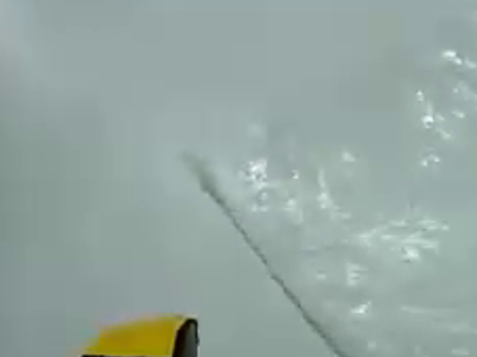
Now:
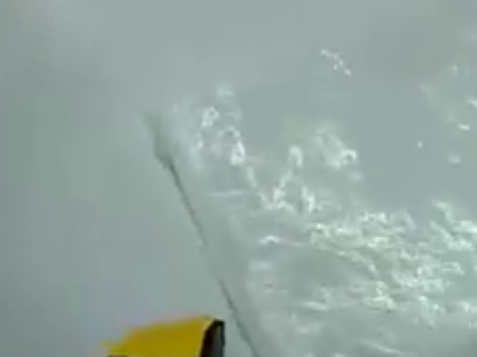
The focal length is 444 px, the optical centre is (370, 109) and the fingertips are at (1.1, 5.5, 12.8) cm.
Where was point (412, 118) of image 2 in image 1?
[402, 134]
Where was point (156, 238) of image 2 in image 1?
[212, 259]
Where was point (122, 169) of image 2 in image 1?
[166, 203]
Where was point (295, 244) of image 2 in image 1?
[335, 250]
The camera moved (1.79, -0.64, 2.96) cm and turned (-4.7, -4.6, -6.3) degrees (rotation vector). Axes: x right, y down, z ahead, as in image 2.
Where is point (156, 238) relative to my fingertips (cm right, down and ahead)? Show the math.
Match in image 1: (212, 259)
Lens distortion: too large to triangulate
Depth by eye ≈ 14.5 cm
Right of the camera ≈ -7.9 cm
Down from the camera ≈ 4.7 cm
From the fingertips = (right, down, depth) − fingertips = (-7.9, 4.7, 14.5) − (1.1, 5.5, 12.8) = (-9.0, -0.8, 1.7) cm
If I closed now, would that point be between the fingertips? no
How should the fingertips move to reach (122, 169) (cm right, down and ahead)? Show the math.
Match in image 1: (166, 203)
Lens distortion: too large to triangulate
Depth by eye ≈ 16.6 cm
Right of the camera ≈ -10.5 cm
Down from the camera ≈ 2.5 cm
From the fingertips = (right, down, depth) − fingertips = (-10.5, 2.5, 16.6) − (1.1, 5.5, 12.8) = (-11.6, -3.0, 3.8) cm
If I closed now, would that point be between the fingertips? no
